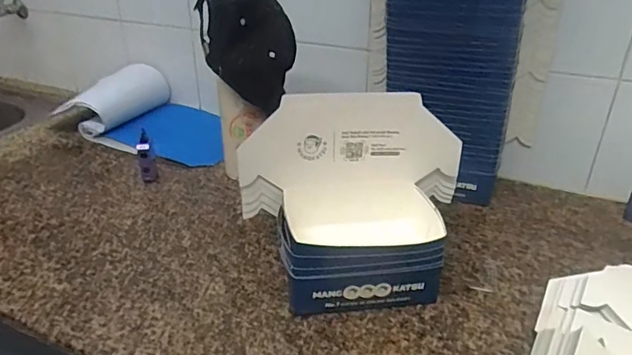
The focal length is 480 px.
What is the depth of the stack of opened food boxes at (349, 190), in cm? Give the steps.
Opposite edges: (238, 177), (456, 177)
Physical size ≈ 26.3 cm
Size in the image = 456 - 238 = 218 px
Distance from the camera = focal length * physical size / size in the image = 480 * 26.3 / 218 = 57.9 cm
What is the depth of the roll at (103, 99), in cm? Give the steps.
Opposite edges: (52, 115), (150, 65)
Physical size ≈ 23.9 cm
Size in the image = sqrt((150 - 52)^2 + (115 - 65)^2) = 110 px
Distance from the camera = focal length * physical size / size in the image = 480 * 23.9 / 110 = 104.3 cm
